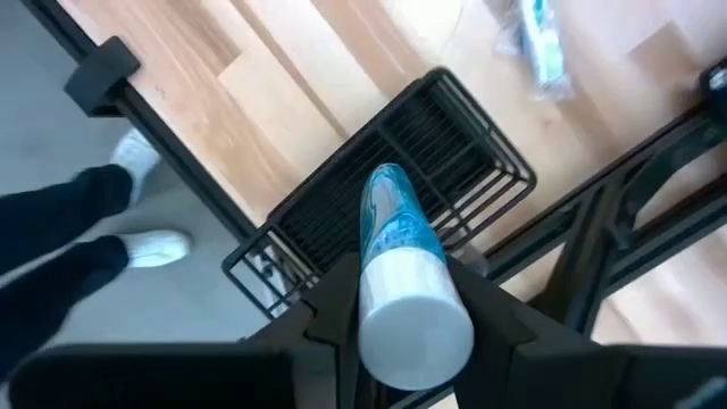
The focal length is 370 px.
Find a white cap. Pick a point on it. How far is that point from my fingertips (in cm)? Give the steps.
Where the fingertips would meet: pixel (399, 268), depth ≈ 10.9 cm
White cap: pixel (415, 328), depth ≈ 6.9 cm
Forward = object depth - fingertip depth = 6.9 - 10.9 = -4.0 cm
Right of the fingertips ≈ -0.1 cm
Down from the fingertips ≈ 0.5 cm
Straight-line distance = √(forward² + right² + down²) = √((-4.0)² + (-0.1)² + 0.5²) = 4.0 cm
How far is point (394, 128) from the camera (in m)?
0.257
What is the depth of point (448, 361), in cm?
7.1
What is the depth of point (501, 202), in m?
0.275
